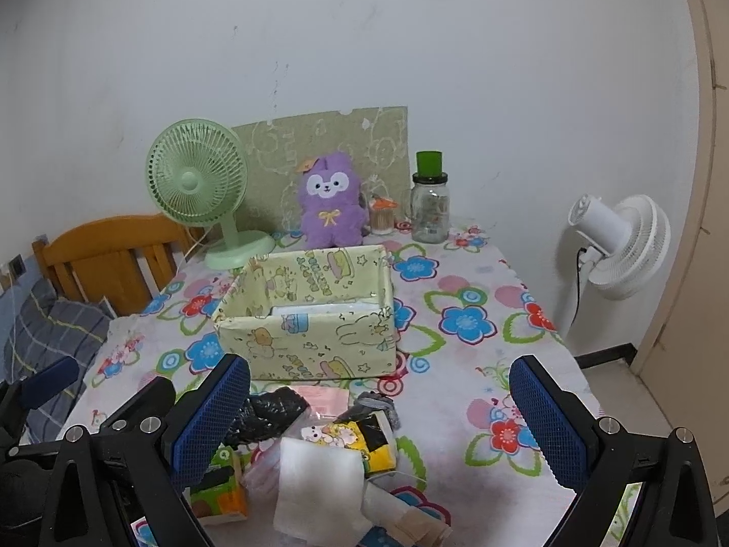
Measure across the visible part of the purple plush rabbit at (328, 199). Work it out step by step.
True size ~ 12.6 cm
Endpoints: (300, 202), (358, 197)
Size in pixels = sqrt((358 - 300)**2 + (202 - 197)**2) = 58 px
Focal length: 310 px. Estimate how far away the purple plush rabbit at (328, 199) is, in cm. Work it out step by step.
Depth = focal length * true size / size in pixels = 310 * 12.6 / 58 = 67.3 cm
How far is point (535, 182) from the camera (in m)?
0.728
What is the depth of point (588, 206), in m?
0.599
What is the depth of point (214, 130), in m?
0.460
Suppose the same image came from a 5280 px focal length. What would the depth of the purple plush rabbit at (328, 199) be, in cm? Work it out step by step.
Depth = focal length * true size / size in pixels = 5280 * 12.6 / 58 = 1147.0 cm
